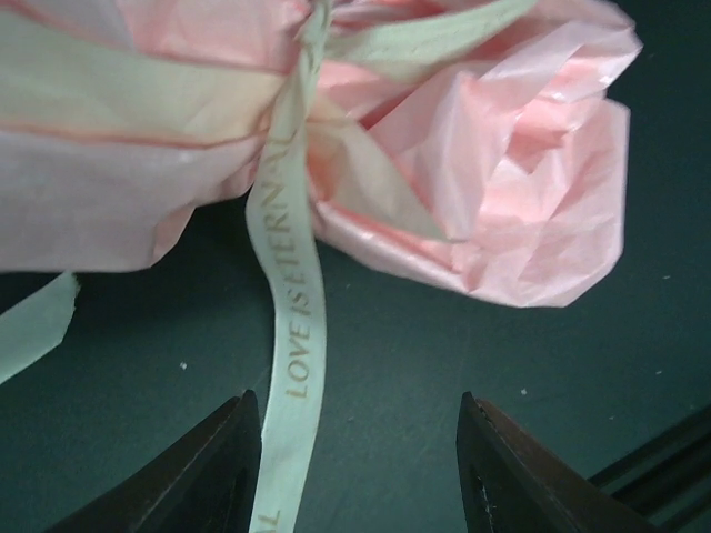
<question>What depth does the camera see pixel (212,349) at?
A) 18 cm B) 10 cm</question>
<answer>A) 18 cm</answer>
<question>Pixel (496,267) vs pixel (390,53): is the first one farther from the camera?
A) Yes B) No</question>
<answer>A) Yes</answer>
<question>Pixel (439,324) is how far from the camera?
A) 43 cm B) 11 cm C) 84 cm D) 22 cm</question>
<answer>D) 22 cm</answer>
<question>the depth at pixel (406,498)?
A) 21 cm B) 213 cm C) 45 cm D) 98 cm</question>
<answer>A) 21 cm</answer>
